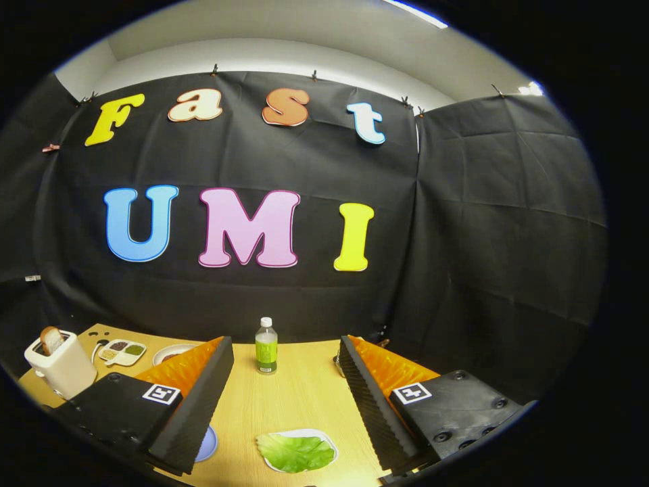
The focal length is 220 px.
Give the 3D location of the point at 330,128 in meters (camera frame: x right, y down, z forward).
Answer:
(0.043, -0.566, 0.840)

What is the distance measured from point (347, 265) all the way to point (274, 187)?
445 millimetres

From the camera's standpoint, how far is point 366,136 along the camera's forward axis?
0.905m

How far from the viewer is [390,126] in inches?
37.30

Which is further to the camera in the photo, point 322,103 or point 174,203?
point 322,103

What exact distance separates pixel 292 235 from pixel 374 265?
1.239 feet

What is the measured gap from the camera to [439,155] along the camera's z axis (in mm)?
865

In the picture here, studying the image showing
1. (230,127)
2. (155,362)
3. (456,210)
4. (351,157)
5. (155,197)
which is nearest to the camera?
(155,362)

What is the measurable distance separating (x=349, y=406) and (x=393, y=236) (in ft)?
2.522

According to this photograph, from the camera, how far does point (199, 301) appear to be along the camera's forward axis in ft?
2.261

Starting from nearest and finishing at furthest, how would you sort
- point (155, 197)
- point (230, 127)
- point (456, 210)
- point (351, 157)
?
point (155, 197) → point (230, 127) → point (456, 210) → point (351, 157)

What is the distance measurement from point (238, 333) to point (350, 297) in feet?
1.580

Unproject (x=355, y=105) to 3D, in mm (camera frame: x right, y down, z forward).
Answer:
(183, -778, 890)

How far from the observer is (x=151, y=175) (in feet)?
1.982

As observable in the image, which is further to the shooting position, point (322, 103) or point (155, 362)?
point (322, 103)

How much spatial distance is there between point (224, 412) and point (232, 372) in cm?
18.6

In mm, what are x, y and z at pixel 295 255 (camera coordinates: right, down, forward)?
(-104, 49, 806)

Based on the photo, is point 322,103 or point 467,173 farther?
point 322,103

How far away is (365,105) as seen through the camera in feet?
2.979

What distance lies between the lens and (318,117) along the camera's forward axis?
82.2 cm

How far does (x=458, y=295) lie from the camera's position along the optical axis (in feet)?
2.361

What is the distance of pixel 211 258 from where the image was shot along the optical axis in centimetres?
70.1

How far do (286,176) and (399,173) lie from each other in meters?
0.533
